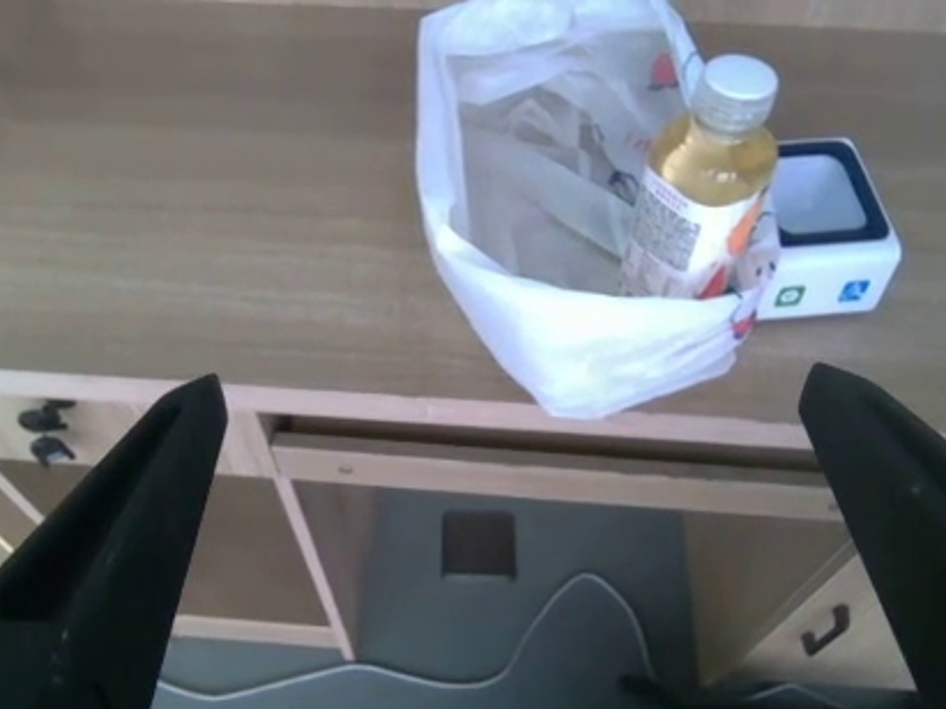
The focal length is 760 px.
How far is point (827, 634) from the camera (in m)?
0.76
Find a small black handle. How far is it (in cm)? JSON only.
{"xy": [815, 643], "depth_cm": 75.1}
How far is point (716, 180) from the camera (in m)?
0.38
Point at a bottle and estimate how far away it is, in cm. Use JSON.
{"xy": [712, 153], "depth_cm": 37.2}
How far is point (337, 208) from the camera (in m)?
0.54
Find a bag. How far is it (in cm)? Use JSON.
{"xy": [548, 72], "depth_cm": 55.5}
